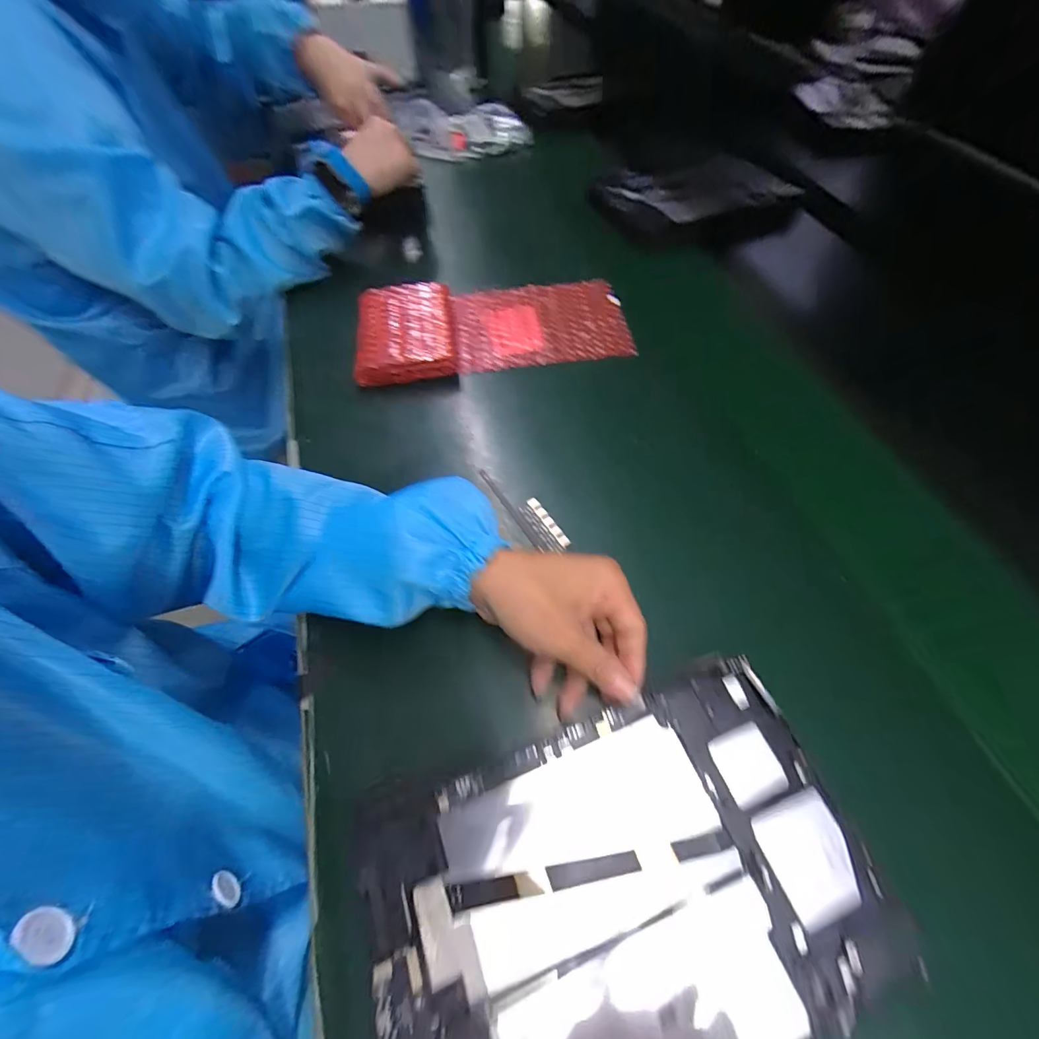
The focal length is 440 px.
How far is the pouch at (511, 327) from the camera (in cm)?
46.7
